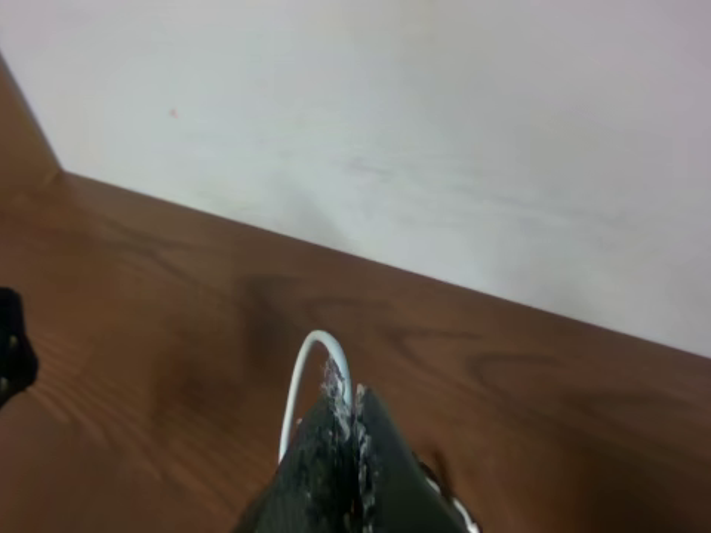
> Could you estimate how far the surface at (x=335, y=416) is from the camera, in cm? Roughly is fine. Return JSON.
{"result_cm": 8}
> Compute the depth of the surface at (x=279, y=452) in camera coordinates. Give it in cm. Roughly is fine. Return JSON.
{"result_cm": 46}
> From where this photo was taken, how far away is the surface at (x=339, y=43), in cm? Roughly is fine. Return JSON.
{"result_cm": 47}
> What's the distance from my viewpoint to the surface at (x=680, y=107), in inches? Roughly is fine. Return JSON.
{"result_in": 15}
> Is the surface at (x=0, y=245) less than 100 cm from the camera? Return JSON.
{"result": true}
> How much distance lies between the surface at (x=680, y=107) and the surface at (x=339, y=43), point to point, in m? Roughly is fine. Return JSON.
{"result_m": 0.30}
